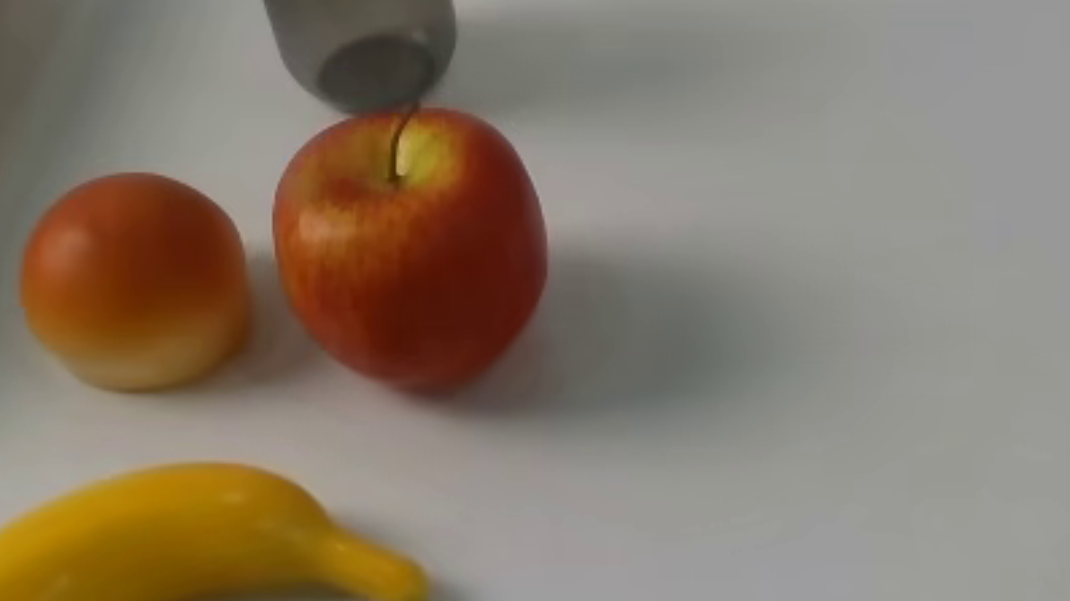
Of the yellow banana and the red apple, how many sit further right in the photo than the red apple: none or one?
none
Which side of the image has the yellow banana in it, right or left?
left
